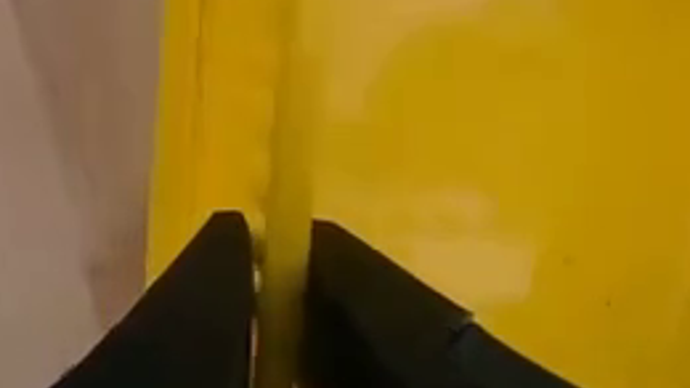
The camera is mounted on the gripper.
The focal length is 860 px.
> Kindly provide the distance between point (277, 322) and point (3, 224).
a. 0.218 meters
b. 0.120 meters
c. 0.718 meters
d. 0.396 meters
b. 0.120 meters
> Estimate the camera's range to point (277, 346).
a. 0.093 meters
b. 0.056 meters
a. 0.093 meters
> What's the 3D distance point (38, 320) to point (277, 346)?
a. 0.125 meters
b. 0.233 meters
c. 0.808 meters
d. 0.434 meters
a. 0.125 meters
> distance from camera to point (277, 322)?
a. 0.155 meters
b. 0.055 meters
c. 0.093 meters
c. 0.093 meters
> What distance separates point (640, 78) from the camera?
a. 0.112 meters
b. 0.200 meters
b. 0.200 meters
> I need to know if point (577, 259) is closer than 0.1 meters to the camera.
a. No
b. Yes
a. No
